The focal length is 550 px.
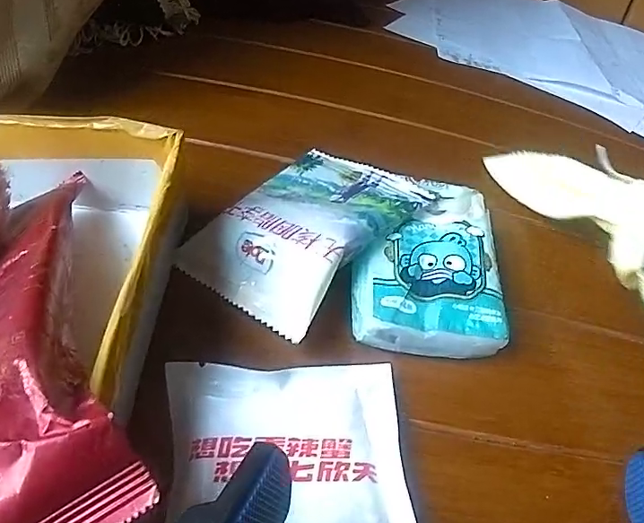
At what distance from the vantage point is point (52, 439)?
0.325ft

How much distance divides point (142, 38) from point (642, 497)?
15.51 inches

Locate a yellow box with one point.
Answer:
(144,213)

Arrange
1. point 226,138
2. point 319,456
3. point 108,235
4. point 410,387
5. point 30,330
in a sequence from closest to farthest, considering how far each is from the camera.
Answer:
1. point 30,330
2. point 319,456
3. point 410,387
4. point 108,235
5. point 226,138

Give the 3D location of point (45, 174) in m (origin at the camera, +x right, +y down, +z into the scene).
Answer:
(-0.125, -0.039, 0.222)

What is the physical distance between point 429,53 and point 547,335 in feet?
0.872

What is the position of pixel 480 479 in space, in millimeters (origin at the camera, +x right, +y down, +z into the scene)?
(51, 73, 168)

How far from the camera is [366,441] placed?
0.167 meters

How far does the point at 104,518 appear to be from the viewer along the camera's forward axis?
0.098 m

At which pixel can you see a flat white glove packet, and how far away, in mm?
(324, 429), 168 mm

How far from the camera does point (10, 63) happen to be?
247 millimetres

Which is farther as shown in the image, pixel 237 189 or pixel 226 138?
pixel 226 138

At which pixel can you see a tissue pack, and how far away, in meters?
(436, 276), 0.206 meters

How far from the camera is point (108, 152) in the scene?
21.5 centimetres

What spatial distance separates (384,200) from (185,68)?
193 mm

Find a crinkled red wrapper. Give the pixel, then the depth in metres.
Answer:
[10, 402], 0.104 metres

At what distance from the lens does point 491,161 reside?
0.289 m

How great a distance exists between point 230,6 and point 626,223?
327mm

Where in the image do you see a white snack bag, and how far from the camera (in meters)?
(279, 245), 0.207 meters

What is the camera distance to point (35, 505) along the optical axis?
9.4 cm

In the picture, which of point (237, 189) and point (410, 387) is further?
point (237, 189)

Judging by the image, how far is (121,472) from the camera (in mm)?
102
